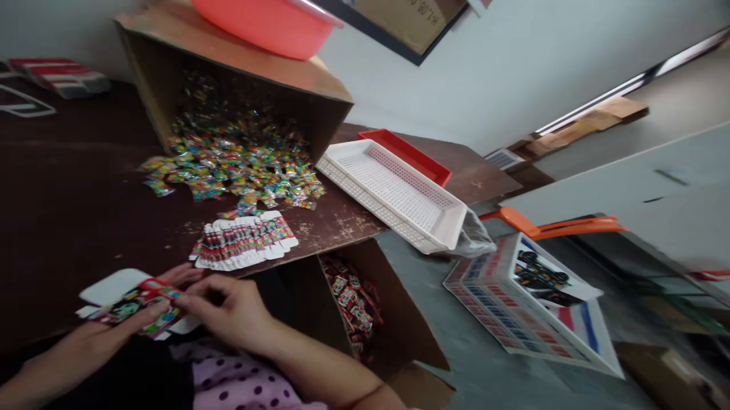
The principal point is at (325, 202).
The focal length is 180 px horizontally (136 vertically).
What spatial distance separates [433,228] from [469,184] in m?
0.93

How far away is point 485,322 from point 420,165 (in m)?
1.50

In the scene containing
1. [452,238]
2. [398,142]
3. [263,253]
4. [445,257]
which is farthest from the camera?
[445,257]

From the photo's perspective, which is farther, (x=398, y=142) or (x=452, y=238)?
(x=398, y=142)

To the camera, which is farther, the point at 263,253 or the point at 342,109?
the point at 342,109

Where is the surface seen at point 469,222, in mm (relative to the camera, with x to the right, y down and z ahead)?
(1126, 212, 1390)

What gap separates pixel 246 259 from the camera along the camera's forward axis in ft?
1.17

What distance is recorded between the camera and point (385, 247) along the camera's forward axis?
145.8 cm

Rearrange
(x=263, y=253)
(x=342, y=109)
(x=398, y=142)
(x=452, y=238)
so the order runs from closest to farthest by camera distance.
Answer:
(x=263, y=253)
(x=342, y=109)
(x=452, y=238)
(x=398, y=142)

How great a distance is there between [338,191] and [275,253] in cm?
35.6

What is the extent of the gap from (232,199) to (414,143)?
5.097ft

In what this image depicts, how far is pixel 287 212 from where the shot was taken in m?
0.50

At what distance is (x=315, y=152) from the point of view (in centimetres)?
61.8

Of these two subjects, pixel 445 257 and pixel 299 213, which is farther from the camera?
pixel 445 257

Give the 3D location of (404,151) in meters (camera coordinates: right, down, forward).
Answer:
(0.500, -0.429, 1.134)

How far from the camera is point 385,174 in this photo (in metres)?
0.86

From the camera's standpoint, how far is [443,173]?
3.512 ft

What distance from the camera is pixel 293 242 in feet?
1.45

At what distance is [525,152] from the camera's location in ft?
11.00

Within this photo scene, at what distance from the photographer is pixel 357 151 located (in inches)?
32.38

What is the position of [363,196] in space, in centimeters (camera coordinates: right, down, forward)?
(12.9, -2.7, 61.4)

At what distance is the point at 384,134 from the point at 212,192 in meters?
1.11

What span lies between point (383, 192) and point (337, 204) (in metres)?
0.26
